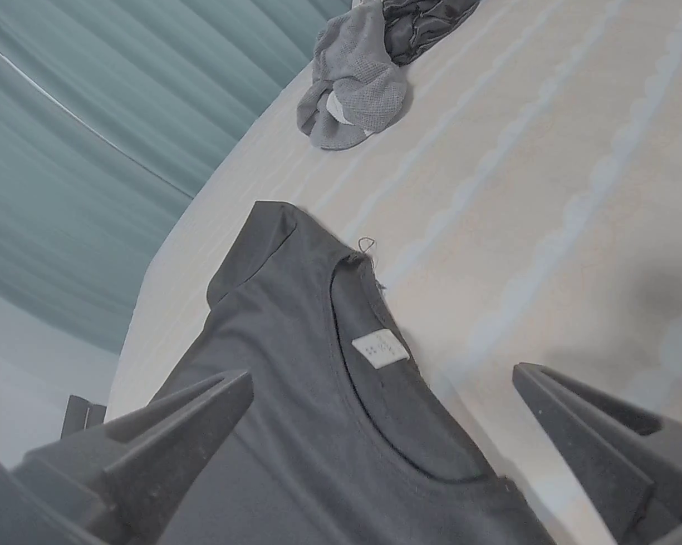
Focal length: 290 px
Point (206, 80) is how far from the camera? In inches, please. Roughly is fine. 46 in
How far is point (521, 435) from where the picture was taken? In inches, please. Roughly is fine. 4 in
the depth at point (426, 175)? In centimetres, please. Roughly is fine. 22 cm
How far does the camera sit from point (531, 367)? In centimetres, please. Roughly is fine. 9 cm
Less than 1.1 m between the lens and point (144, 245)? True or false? false
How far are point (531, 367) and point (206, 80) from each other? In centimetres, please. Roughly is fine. 163 cm
